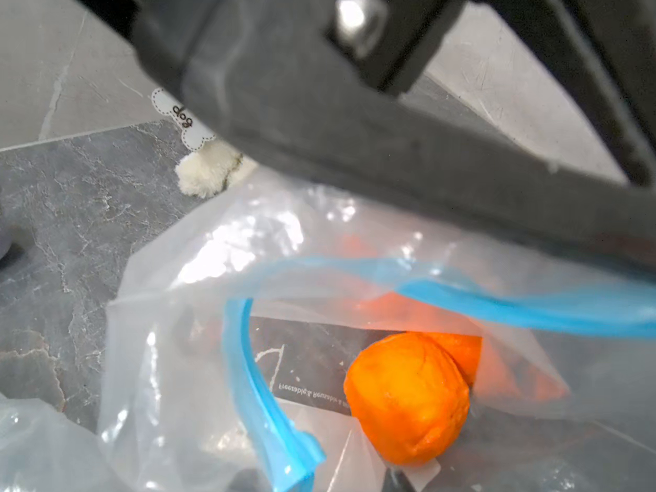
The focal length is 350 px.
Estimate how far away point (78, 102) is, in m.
0.462
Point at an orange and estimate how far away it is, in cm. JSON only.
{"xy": [404, 384], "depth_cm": 17.7}
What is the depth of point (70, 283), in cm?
29.2
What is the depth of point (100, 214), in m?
0.342
